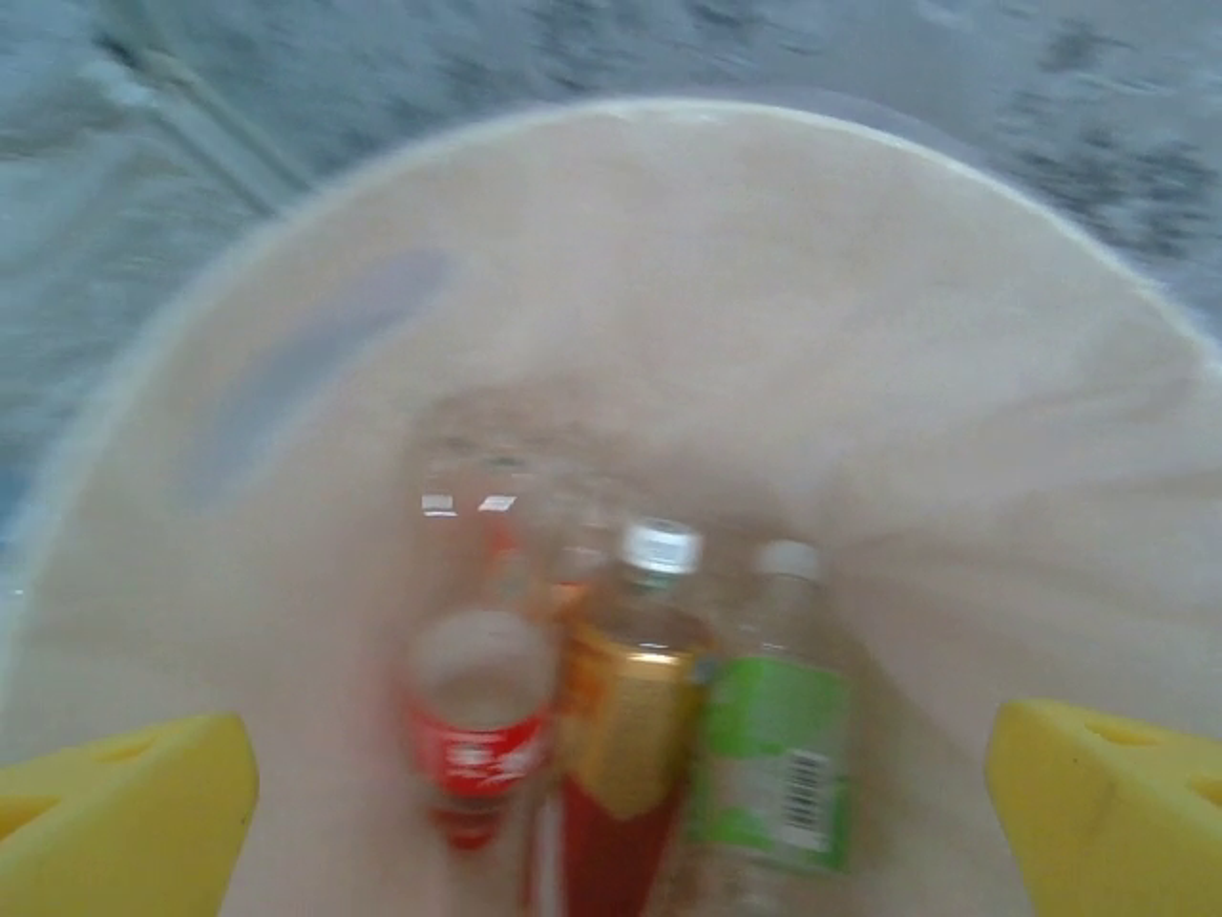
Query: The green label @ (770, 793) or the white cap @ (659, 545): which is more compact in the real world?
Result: the white cap
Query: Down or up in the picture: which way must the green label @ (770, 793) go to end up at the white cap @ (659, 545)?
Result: up
